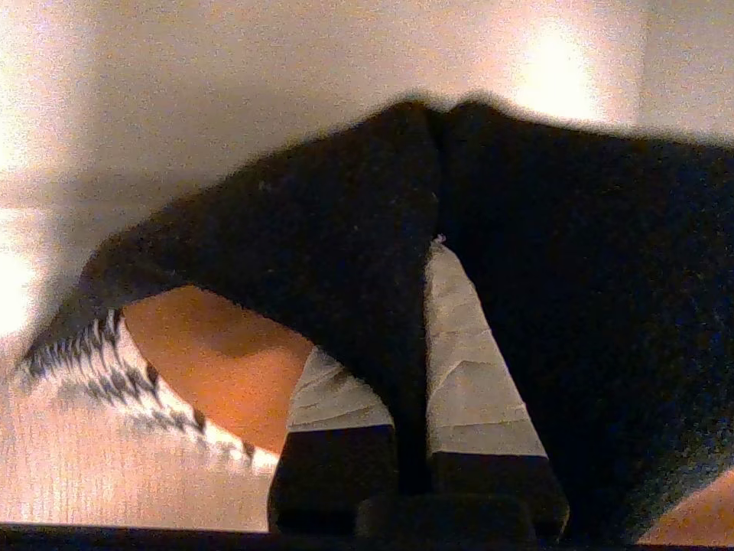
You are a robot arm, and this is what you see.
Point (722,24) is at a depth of twenty inches.
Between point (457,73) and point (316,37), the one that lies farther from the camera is point (457,73).
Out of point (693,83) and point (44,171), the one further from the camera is point (693,83).
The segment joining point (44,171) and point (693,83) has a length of twenty-four inches.
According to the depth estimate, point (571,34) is twenty-three inches from the camera.
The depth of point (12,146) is twelve inches.
